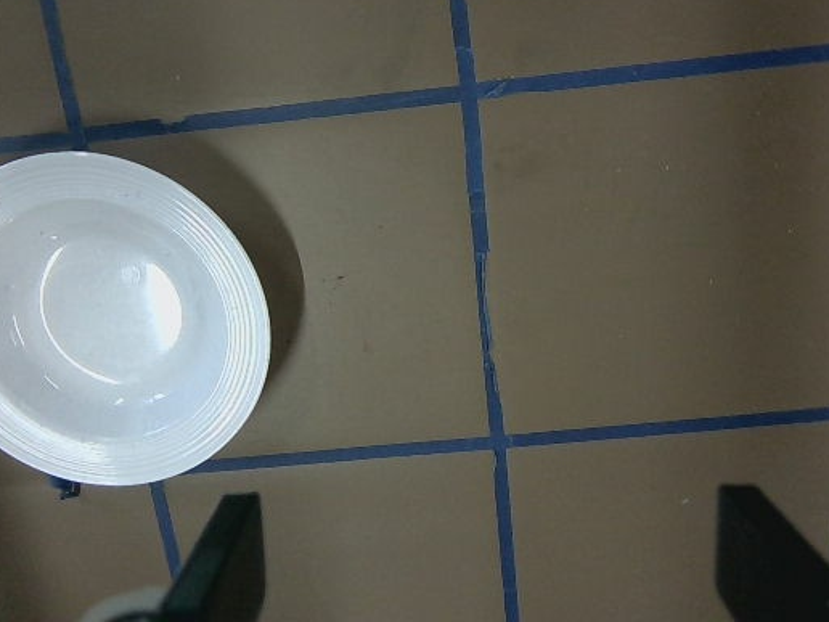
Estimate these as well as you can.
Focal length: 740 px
In the pointing direction, the distance still to close between the jaws and the white round plate at x=95, y=315 is 33.1 cm.
The lateral correction needed for the white round plate at x=95, y=315 is to the left.
